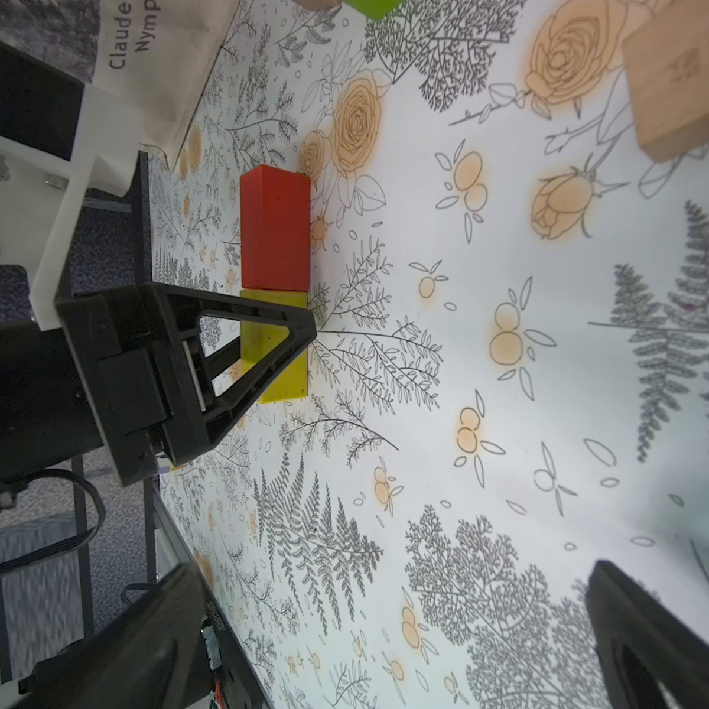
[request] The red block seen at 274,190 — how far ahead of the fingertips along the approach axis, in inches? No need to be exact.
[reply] The fingertips would draw level with the red block seen at 274,190 after a forward move of 6in.
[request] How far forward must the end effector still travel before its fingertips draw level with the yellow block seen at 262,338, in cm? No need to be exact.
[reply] The approach-axis offset between the TCP and the yellow block seen at 262,338 is 13cm.
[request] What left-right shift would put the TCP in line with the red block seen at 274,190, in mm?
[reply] The arm's lateral step to align the jaws with the red block seen at 274,190 is 62mm left.
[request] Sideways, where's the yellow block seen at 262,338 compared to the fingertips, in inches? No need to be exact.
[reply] Measured sideways from the fingers, the position of the yellow block seen at 262,338 is 3in left.
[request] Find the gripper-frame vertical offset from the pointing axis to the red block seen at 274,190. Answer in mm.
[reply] The up/down offset of the red block seen at 274,190 from the tool axis, in the gripper frame, is 68mm up.
